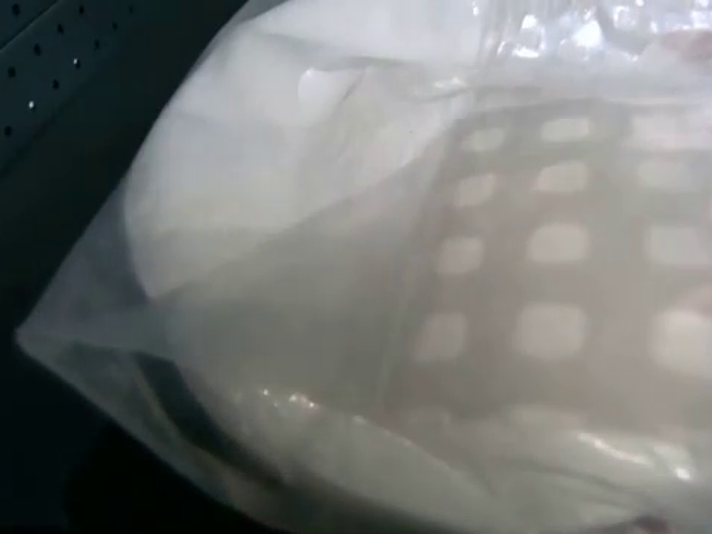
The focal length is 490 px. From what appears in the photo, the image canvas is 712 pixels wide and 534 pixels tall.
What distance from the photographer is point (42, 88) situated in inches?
12.23

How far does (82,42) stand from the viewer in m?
0.34

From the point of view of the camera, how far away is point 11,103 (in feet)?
0.96

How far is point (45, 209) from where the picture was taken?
271 millimetres

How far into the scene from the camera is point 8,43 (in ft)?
0.97

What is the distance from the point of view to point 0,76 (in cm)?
29.0
